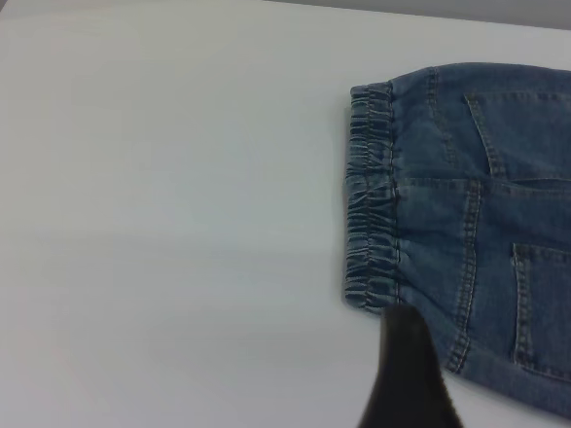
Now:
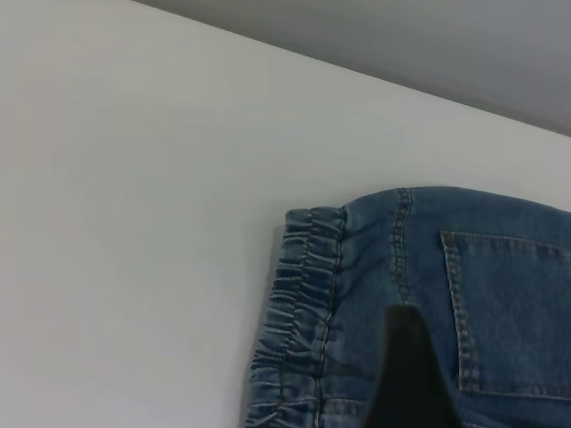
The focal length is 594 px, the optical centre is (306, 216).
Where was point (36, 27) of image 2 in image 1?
[161, 16]
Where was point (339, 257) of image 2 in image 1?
[392, 111]
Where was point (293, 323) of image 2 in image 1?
[368, 151]
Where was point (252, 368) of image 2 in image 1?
[346, 177]
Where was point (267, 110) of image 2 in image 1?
[324, 42]
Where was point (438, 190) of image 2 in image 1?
[456, 66]
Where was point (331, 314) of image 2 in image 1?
[392, 143]
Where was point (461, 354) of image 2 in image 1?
[490, 159]
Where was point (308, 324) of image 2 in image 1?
[378, 150]
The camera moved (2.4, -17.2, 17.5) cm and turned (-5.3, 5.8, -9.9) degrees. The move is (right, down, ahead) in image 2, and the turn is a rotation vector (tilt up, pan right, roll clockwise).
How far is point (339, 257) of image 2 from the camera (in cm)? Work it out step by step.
In image 1: (392, 111)
Lens distortion: small
Without the rotation = (392, 111) rotated by (5.3, -5.8, 9.9) degrees = (354, 66)
Disparity in y = 66 - 257 = -191 px
Pixels from centre = 66 - 216 = -150 px
Depth = (focal length · move down - pixels from centre · move ahead) / disparity = (594 · (-17.2) - (-150) · 17.5) / (-191) = (-10216.8 - (-2625)) / (-191) = -7591.8 / (-191) = 39.7 cm
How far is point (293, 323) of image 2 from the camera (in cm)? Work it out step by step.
In image 1: (368, 151)
Lens distortion: small
Without the rotation = (368, 151) rotated by (5.3, -5.8, 9.9) degrees = (323, 102)
Disparity in y = 102 - 323 = -221 px
Pixels from centre = 102 - 216 = -114 px
Depth = (focal length · move down - pixels from centre · move ahead) / disparity = (594 · (-17.2) - (-114) · 17.5) / (-221) = (-10216.8 - (-1995)) / (-221) = -8221.8 / (-221) = 37.2 cm
